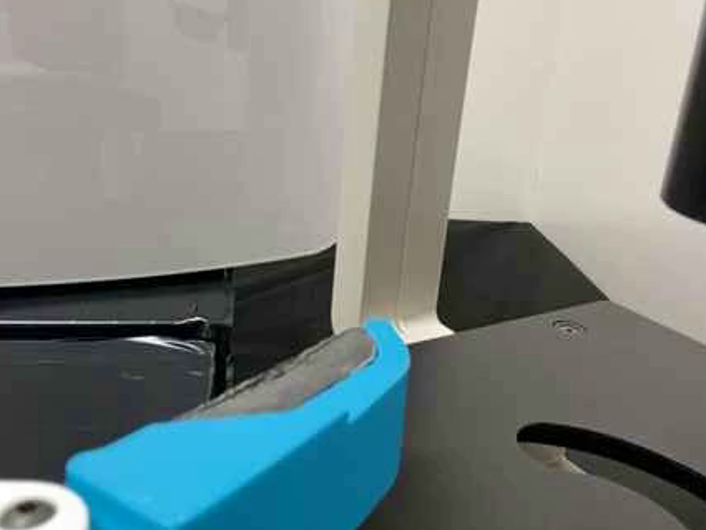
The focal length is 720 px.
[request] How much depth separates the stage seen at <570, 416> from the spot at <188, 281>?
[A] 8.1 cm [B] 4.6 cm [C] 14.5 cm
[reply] C
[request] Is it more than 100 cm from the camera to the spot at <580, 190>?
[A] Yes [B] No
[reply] B
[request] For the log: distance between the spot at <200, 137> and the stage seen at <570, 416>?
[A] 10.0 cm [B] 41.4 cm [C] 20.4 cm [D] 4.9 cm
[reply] C
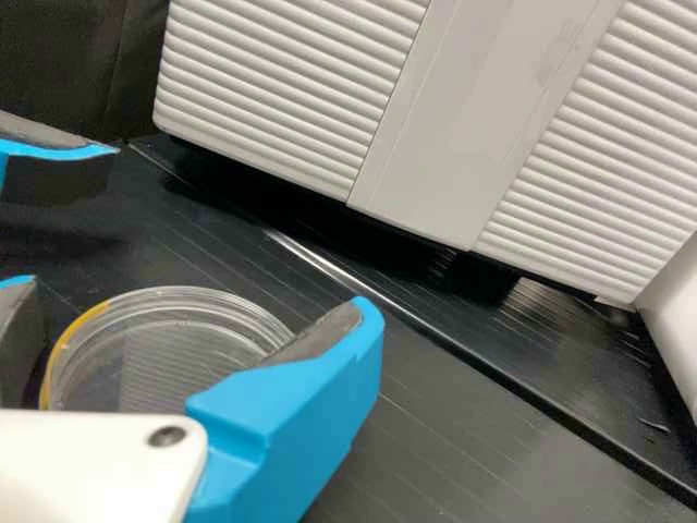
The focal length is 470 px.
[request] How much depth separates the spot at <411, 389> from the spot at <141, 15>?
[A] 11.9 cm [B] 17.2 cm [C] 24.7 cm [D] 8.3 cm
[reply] B
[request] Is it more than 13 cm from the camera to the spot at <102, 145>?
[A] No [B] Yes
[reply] B
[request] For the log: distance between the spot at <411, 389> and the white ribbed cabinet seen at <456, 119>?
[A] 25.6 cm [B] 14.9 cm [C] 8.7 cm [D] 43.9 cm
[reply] B
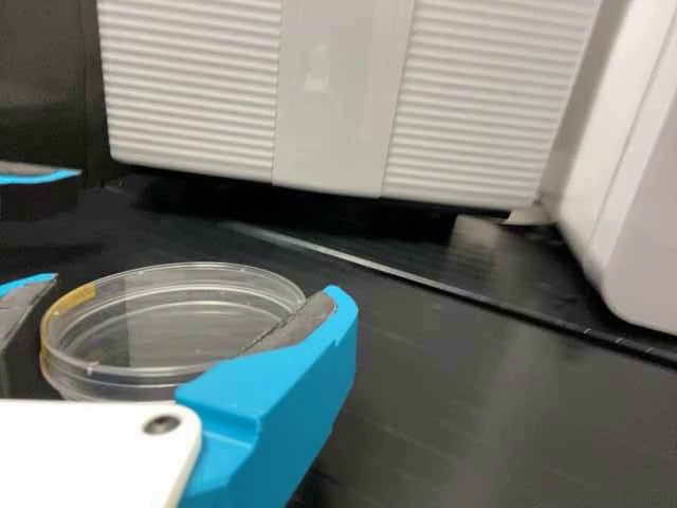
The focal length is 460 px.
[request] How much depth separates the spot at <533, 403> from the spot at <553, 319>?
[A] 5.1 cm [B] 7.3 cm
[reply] B
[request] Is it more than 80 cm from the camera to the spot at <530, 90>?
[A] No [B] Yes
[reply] A
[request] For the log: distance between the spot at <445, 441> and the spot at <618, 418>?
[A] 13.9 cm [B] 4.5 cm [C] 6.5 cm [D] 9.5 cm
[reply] D
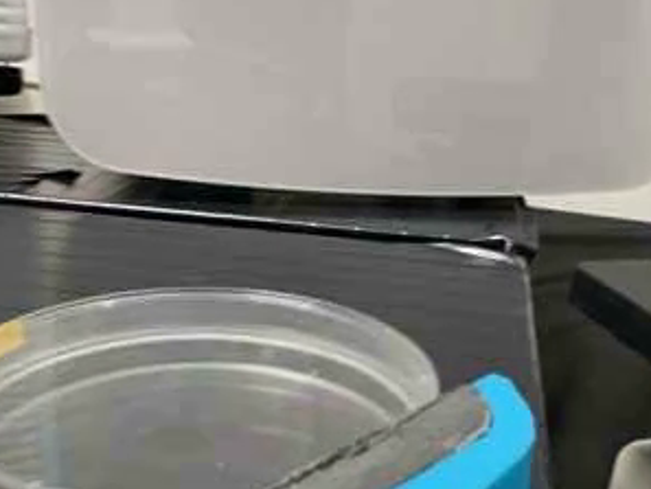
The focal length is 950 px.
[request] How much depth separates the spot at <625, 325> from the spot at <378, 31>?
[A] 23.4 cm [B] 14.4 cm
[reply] B
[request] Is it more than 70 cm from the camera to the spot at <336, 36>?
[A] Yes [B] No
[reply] B
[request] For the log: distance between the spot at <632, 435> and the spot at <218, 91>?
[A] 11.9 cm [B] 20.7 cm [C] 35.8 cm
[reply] B
